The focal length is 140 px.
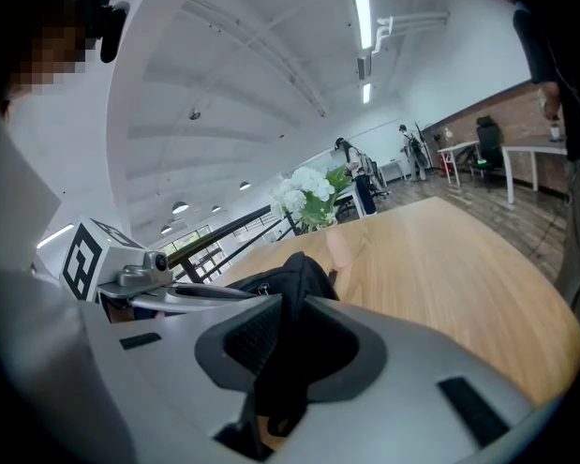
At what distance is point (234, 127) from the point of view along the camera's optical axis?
325.6 cm

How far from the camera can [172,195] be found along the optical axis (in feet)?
13.40

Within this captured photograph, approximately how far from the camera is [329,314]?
7.6cm

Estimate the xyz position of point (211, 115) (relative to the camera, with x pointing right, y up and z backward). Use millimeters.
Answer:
(-1834, 2662, -2435)

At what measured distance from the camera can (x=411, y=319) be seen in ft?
0.53

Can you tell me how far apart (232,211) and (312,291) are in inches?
263.07

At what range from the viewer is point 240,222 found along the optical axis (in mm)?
1203

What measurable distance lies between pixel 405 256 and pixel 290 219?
1693 millimetres

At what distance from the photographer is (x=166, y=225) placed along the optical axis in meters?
4.82

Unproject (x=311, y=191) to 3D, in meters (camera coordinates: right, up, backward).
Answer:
(0.041, 0.078, -0.263)

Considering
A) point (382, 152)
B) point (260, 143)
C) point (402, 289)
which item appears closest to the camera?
point (402, 289)

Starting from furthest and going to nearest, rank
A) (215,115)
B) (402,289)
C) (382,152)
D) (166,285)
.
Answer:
1. (382,152)
2. (215,115)
3. (402,289)
4. (166,285)

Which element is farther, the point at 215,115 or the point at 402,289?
the point at 215,115

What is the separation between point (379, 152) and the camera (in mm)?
4013

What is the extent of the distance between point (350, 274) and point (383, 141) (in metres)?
5.60

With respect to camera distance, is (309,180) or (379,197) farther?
(379,197)

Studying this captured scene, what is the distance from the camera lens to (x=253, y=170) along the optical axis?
5.97 m

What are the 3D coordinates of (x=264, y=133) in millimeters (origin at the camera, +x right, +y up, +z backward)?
(-894, 3412, -4253)

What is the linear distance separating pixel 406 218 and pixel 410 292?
0.35 metres

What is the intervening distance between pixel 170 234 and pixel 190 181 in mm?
2601

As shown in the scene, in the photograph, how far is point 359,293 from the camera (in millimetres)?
271

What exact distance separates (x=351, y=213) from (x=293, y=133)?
4.24m

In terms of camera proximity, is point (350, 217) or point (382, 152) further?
point (382, 152)
